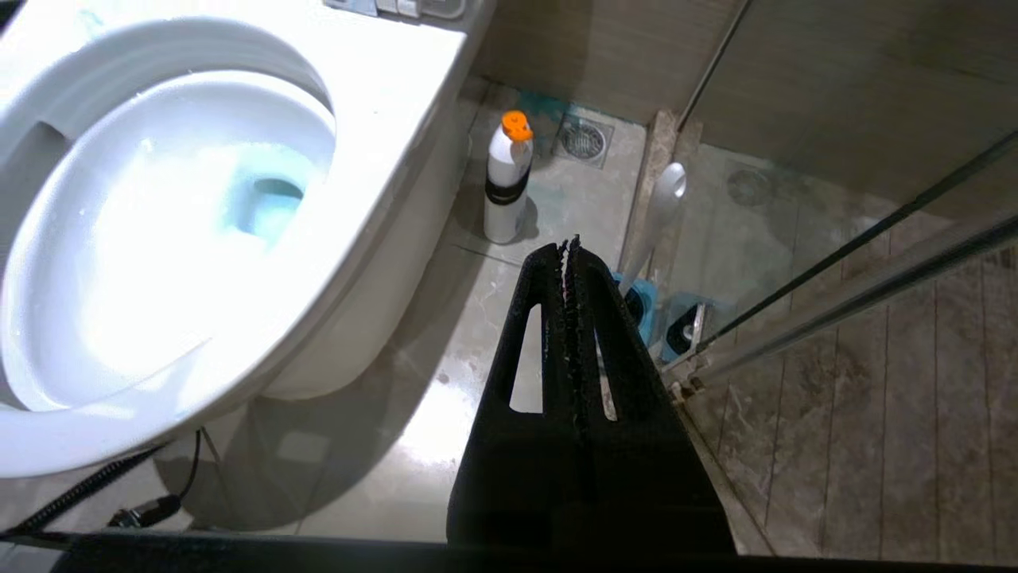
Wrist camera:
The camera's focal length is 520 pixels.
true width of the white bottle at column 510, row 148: 2.3 inches
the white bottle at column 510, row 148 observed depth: 25.9 inches
